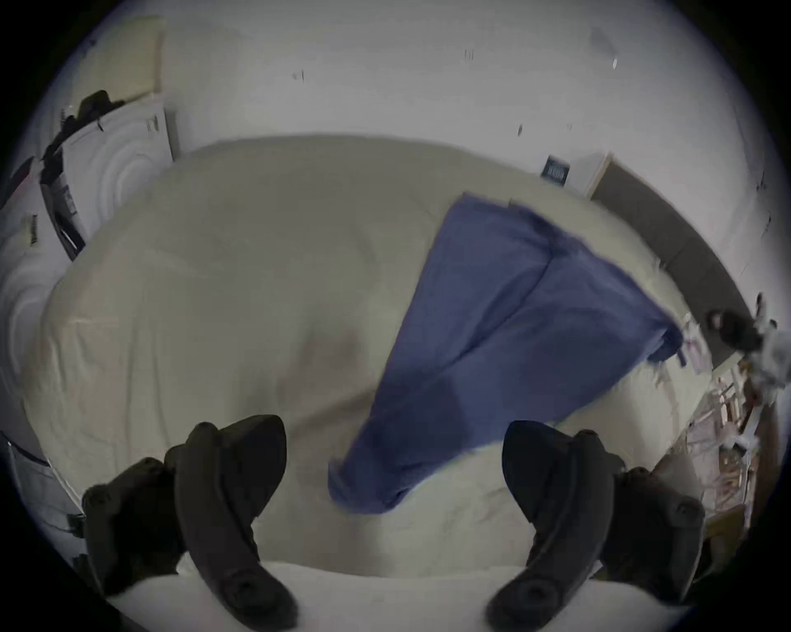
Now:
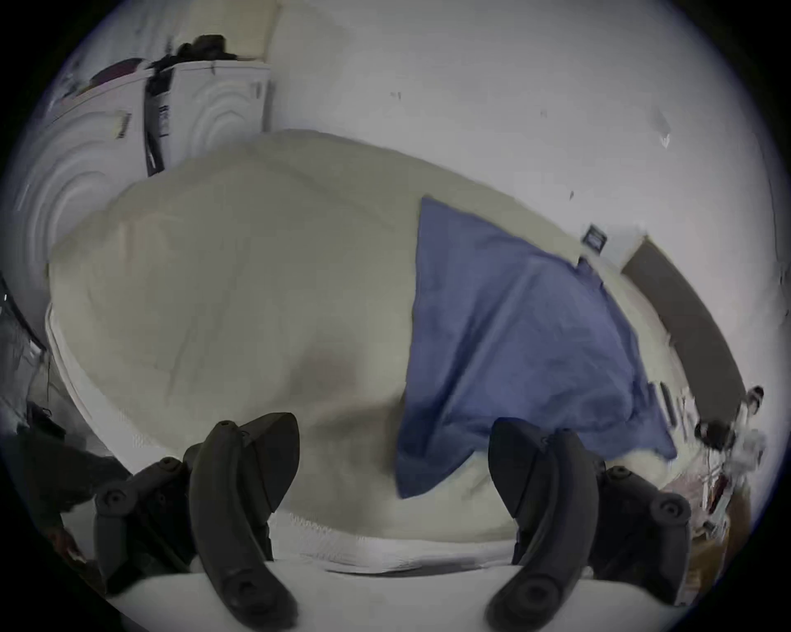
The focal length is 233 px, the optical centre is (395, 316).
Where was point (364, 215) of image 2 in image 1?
[246, 241]
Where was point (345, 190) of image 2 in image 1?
[231, 211]
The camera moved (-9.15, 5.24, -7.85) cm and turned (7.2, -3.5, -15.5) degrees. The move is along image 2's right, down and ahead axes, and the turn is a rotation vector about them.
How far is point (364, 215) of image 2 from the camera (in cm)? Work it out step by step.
Same point in image 1: (246, 241)
Lens distortion: too large to triangulate
Depth by eye ≈ 33.8 cm
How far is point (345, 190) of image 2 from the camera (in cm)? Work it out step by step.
Same point in image 1: (231, 211)
Lens distortion: too large to triangulate
Depth by eye ≈ 38.6 cm
